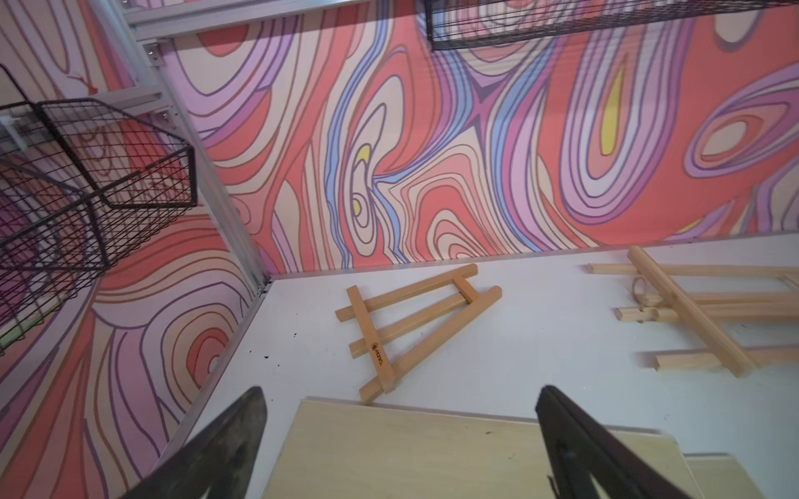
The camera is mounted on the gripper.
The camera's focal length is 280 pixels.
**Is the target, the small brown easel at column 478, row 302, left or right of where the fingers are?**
right

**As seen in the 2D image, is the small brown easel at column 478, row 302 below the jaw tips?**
no

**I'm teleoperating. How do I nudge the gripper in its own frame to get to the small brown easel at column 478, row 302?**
130 millimeters to the right, then 201 millimeters down, then 313 millimeters forward

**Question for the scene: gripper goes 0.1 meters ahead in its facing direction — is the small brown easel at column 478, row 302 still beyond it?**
yes

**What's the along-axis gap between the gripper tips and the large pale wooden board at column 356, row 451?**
140 millimeters

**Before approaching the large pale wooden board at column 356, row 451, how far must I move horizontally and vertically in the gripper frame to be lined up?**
55 millimeters to the left, then 285 millimeters down

